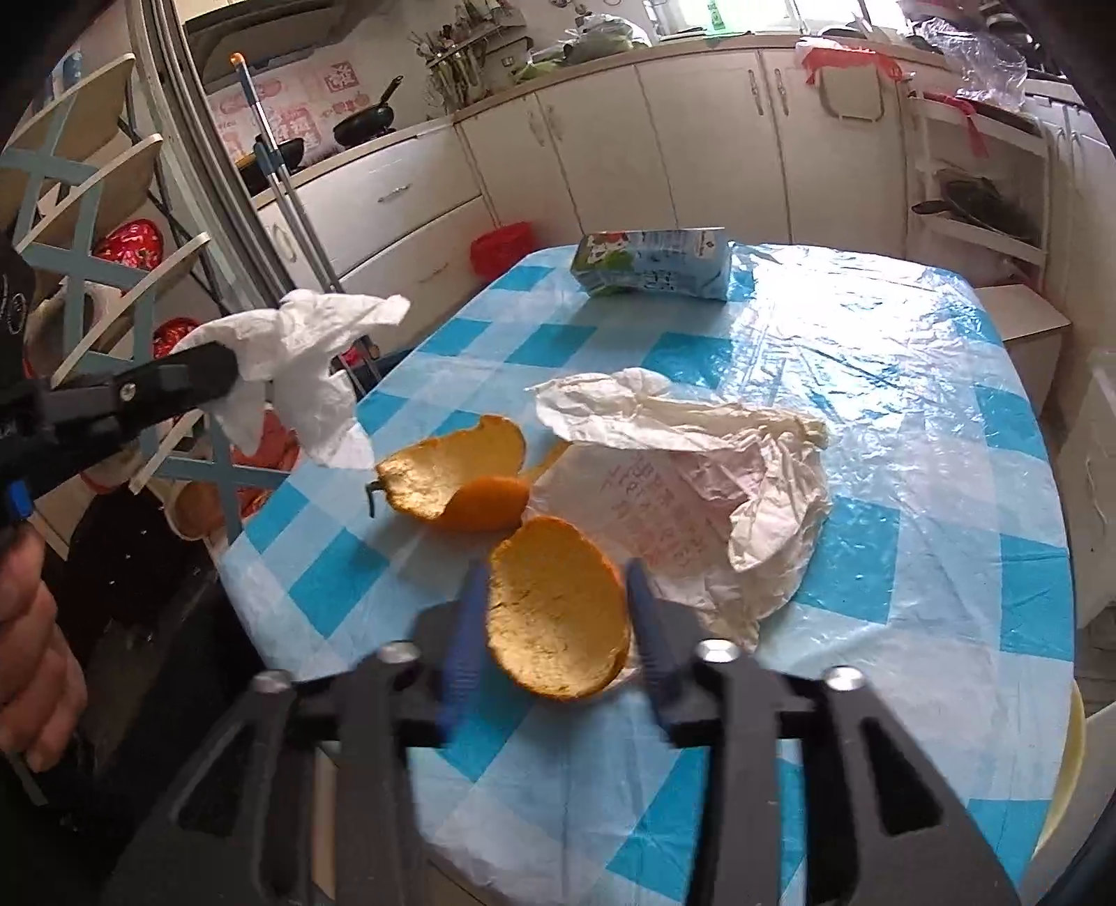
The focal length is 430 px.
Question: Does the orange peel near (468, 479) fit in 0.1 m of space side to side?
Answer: Yes

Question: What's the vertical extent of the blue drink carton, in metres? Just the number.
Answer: 0.053

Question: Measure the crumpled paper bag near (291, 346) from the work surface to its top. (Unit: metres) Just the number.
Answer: 0.139

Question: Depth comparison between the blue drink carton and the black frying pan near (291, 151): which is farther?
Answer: black frying pan

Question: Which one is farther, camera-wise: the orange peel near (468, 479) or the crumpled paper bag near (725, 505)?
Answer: orange peel

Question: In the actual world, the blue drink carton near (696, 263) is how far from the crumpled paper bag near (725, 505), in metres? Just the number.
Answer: 0.205

